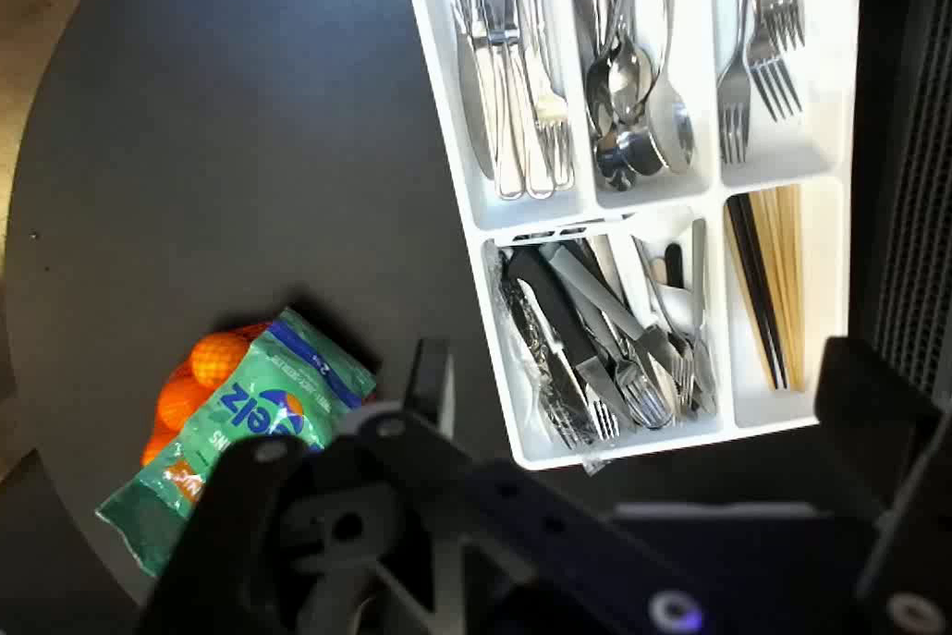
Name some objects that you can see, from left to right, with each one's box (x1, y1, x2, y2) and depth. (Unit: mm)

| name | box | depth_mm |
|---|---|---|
| green bag of oranges | [96, 310, 375, 576] | 524 |
| silver fork | [584, 385, 619, 440] | 596 |
| silver spoon | [607, 26, 655, 125] | 491 |
| silver fork | [616, 362, 674, 429] | 588 |
| silver fork | [674, 344, 695, 416] | 575 |
| black chopstick | [727, 194, 787, 389] | 554 |

